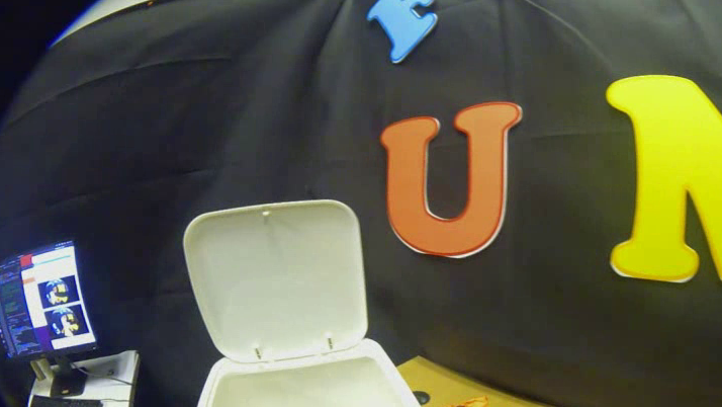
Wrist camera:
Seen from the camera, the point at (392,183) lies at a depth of 0.602 meters.
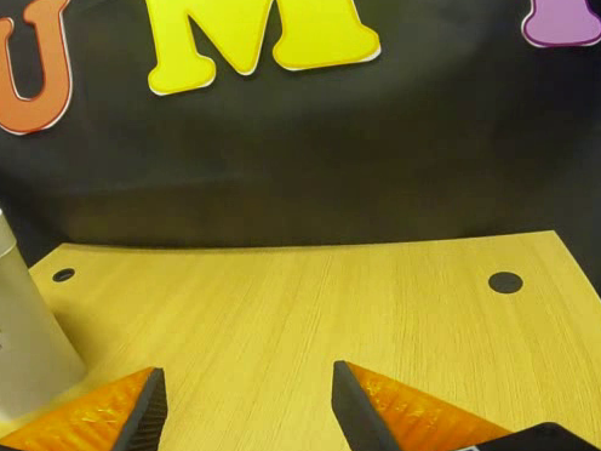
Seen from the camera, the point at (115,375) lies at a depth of 0.449 meters.
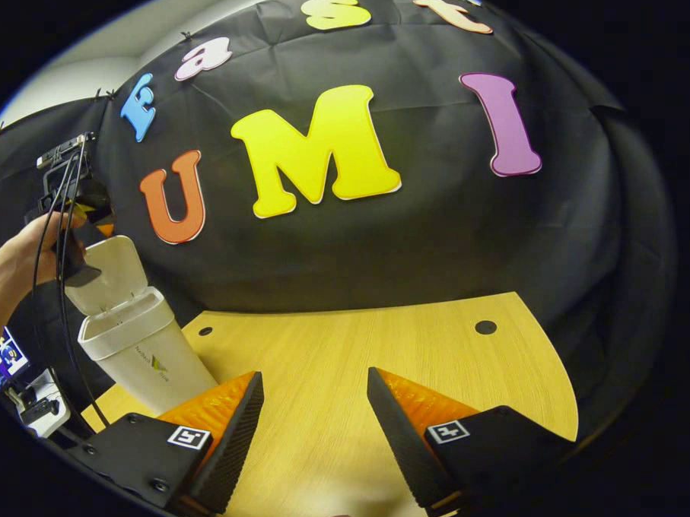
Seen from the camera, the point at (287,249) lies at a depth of 0.593 meters.
